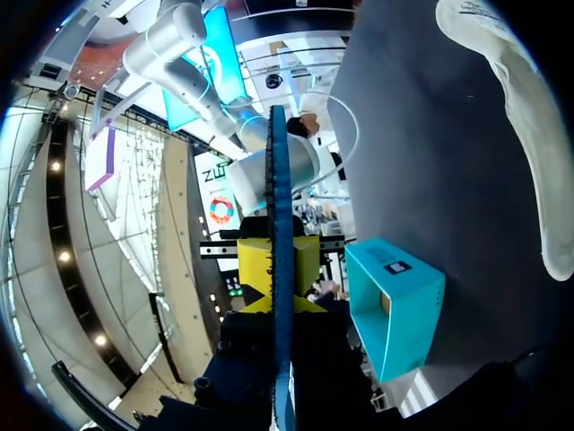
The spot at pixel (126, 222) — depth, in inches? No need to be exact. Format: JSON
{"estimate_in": 142}
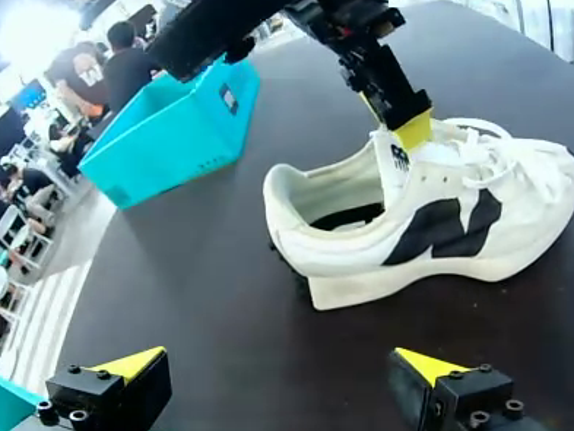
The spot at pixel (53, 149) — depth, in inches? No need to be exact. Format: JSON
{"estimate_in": 151}
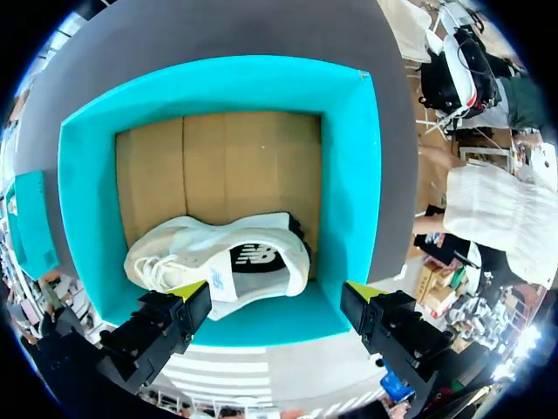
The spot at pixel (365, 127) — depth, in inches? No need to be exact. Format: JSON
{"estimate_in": 6}
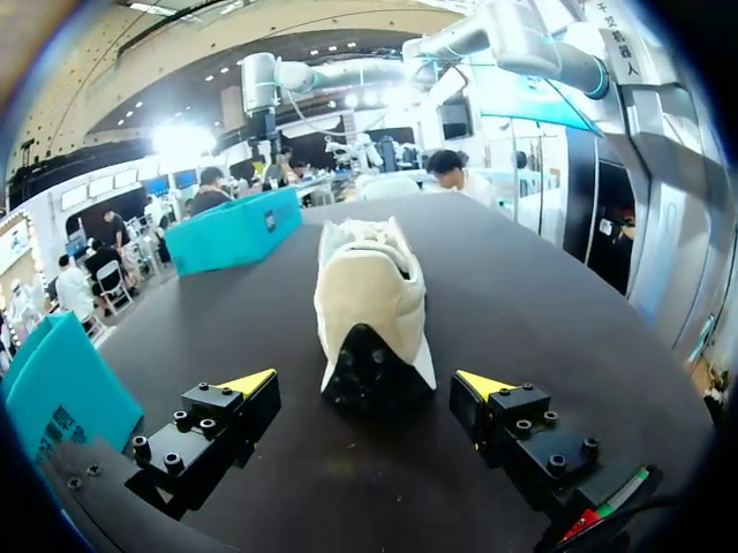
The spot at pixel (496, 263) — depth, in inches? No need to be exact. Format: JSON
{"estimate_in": 14}
